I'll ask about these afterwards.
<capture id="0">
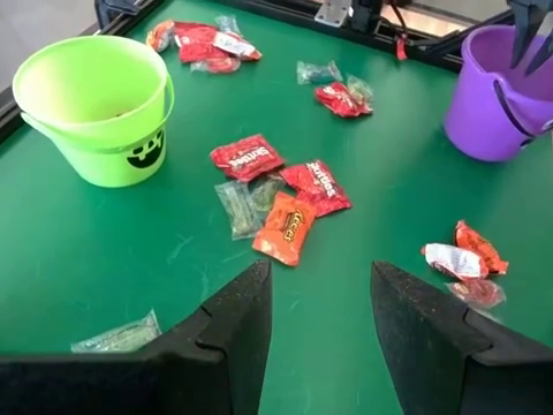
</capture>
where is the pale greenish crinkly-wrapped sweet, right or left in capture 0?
left
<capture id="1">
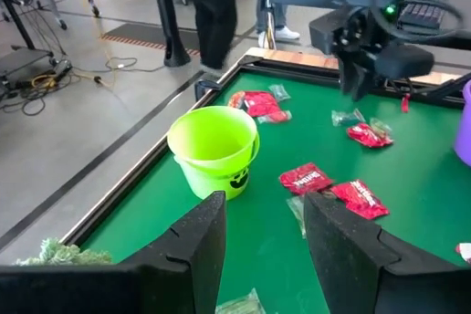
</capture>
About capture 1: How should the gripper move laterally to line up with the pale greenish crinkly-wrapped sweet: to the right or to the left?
left
